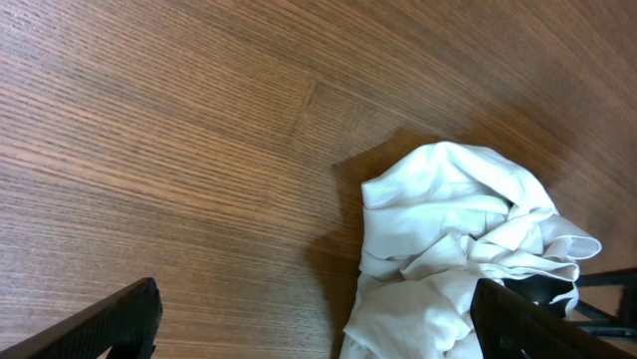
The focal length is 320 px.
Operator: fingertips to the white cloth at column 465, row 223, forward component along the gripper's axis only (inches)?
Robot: The approach-axis offset between the TCP and the white cloth is 4.6 inches.
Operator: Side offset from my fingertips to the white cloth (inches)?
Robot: The horizontal offset in the image from the tool tip to the white cloth is 4.0 inches to the right.
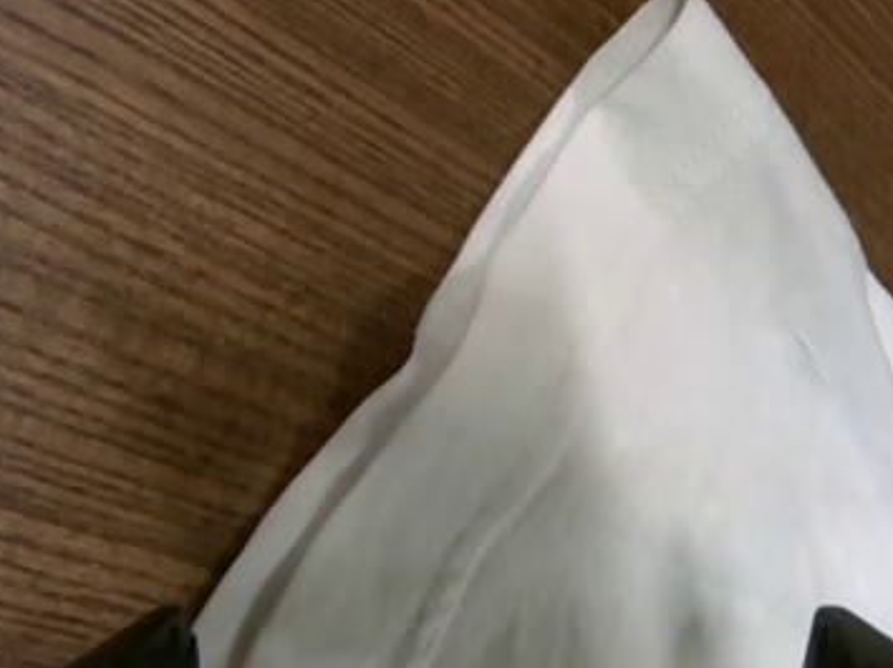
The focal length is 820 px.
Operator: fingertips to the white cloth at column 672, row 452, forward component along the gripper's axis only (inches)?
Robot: The approach-axis offset between the TCP and the white cloth is 2.2 inches.
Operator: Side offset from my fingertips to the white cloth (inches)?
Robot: The horizontal offset in the image from the tool tip to the white cloth is 1.2 inches to the right.
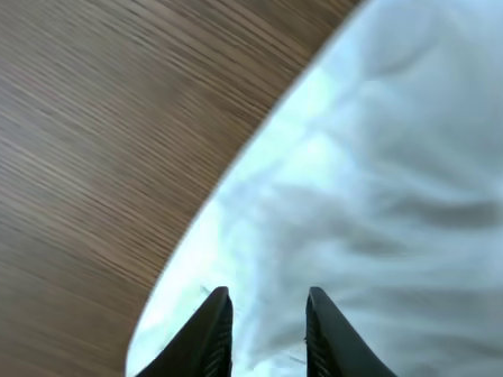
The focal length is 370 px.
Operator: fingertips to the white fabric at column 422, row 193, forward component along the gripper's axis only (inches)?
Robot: The approach-axis offset between the TCP and the white fabric is 2.1 inches.
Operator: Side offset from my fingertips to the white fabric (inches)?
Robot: The horizontal offset in the image from the tool tip to the white fabric is 2.3 inches to the right.
